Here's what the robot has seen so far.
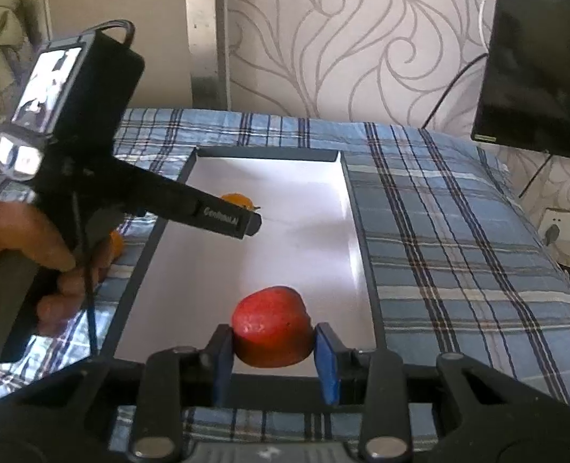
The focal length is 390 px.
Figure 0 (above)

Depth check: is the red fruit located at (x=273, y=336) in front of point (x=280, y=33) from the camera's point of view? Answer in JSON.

{"estimate": true}

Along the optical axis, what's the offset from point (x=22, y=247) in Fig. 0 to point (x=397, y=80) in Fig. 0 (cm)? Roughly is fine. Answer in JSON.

{"estimate_cm": 53}

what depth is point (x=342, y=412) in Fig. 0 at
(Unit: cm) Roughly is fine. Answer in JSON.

{"estimate_cm": 24}

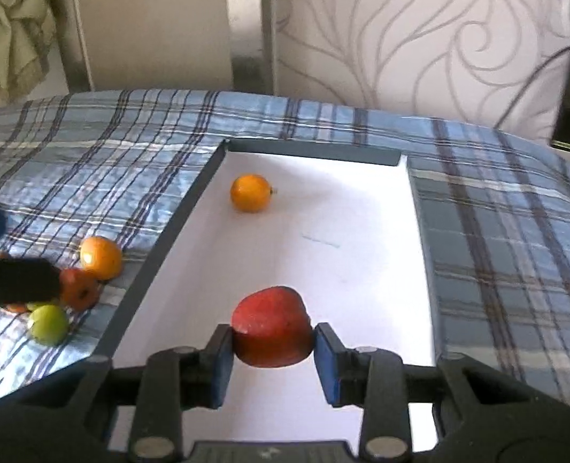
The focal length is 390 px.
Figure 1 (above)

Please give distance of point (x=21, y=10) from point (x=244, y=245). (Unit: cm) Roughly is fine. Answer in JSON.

{"estimate_cm": 59}

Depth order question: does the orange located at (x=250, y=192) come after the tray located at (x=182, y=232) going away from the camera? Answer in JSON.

{"estimate": true}

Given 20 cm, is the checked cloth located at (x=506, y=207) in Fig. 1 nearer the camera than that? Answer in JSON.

{"estimate": false}

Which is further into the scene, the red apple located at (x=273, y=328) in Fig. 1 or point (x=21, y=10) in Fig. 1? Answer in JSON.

{"estimate": "point (x=21, y=10) in Fig. 1"}

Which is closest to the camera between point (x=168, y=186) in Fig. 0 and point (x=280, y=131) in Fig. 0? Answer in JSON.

{"estimate": "point (x=168, y=186) in Fig. 0"}

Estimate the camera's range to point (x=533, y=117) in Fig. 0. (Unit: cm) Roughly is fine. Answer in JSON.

{"estimate_cm": 61}

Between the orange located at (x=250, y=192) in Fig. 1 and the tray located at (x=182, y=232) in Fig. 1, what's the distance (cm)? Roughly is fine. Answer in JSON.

{"estimate_cm": 7}

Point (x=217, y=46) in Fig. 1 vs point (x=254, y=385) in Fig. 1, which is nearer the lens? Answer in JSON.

{"estimate": "point (x=254, y=385) in Fig. 1"}

